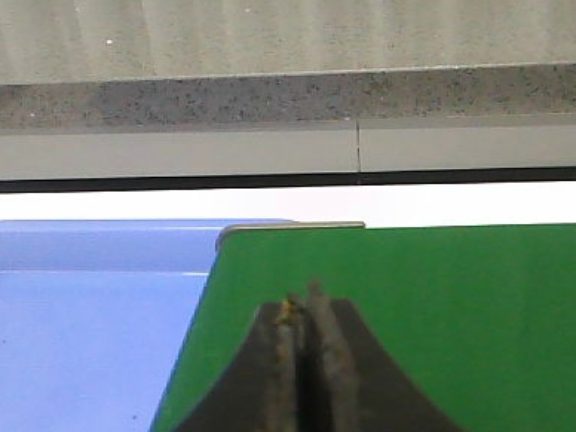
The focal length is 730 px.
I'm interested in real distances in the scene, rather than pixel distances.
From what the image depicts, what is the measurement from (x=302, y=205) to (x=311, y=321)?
0.447 metres

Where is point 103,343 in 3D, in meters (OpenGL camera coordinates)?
(-0.104, -0.072, -0.420)

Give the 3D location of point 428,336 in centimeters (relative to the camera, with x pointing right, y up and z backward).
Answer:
(5.6, -4.8, -29.6)

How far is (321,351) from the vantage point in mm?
96

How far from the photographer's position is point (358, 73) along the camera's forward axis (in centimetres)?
52.7

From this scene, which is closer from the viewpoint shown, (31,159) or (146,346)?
(146,346)

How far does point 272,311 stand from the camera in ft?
0.359

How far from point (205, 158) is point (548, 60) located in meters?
0.266

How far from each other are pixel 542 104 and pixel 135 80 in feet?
0.982

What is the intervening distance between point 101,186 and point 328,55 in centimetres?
21.3

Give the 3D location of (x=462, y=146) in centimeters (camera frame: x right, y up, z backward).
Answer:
(13.3, 5.3, -55.3)

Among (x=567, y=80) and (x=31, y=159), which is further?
(x=31, y=159)

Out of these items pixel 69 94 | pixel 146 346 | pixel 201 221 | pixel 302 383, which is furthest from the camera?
pixel 69 94

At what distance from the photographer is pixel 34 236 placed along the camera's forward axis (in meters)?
0.481

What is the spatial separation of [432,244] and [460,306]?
5.1 centimetres

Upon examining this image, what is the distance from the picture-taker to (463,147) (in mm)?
554

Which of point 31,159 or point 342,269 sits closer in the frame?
point 342,269

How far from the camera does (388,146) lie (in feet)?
1.835

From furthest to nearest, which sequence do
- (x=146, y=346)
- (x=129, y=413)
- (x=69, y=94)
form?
(x=69, y=94) → (x=146, y=346) → (x=129, y=413)

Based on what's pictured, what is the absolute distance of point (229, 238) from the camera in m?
0.377

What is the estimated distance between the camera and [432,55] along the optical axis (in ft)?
1.790

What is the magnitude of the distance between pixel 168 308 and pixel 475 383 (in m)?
0.223

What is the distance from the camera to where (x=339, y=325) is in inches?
4.04
